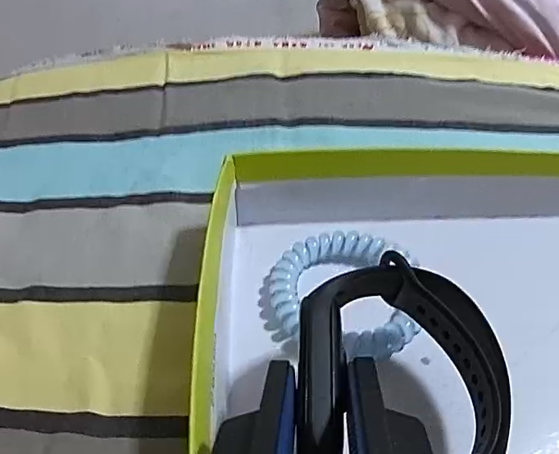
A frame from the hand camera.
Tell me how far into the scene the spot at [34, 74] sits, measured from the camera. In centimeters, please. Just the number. 31.1
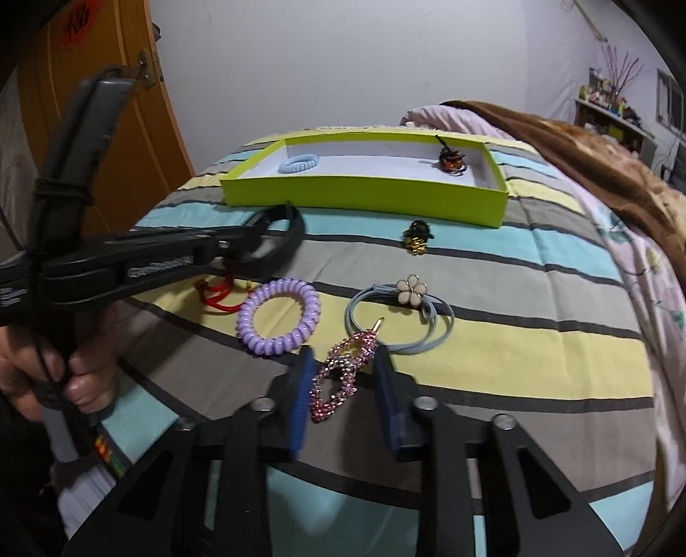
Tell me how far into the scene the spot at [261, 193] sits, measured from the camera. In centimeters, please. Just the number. 24.0
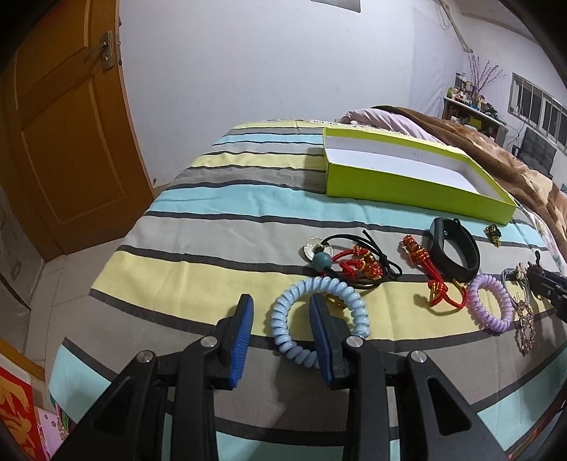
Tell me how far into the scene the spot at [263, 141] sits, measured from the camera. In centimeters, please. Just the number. 33.3
